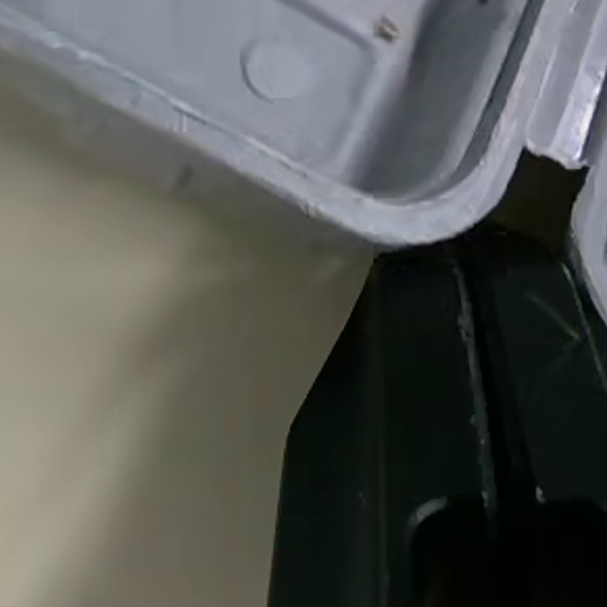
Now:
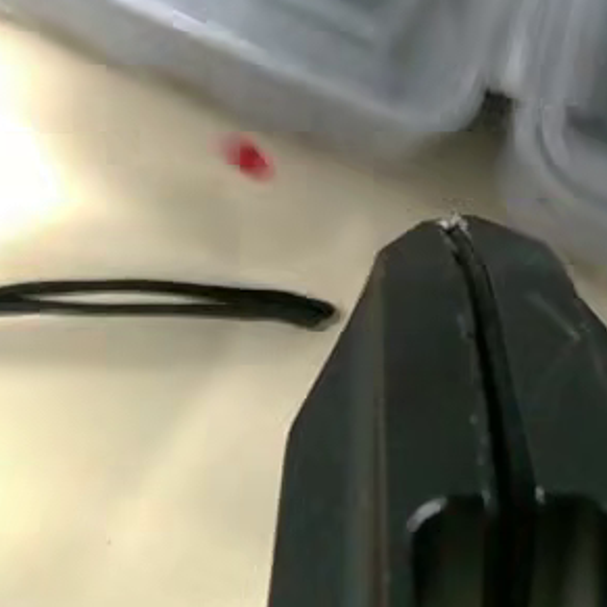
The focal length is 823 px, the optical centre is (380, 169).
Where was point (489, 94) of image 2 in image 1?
moved
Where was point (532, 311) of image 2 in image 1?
on the gripper
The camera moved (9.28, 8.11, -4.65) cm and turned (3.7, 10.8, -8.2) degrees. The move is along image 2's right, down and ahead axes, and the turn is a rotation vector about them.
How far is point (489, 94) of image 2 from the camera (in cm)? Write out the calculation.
Same point in image 1: it moved, so can't triangulate
Depth by eye ≈ 13.8 cm
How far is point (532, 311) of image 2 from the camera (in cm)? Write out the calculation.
Same point in image 1: it moves with the camera, so can't triangulate
Depth by eye ≈ 7.0 cm
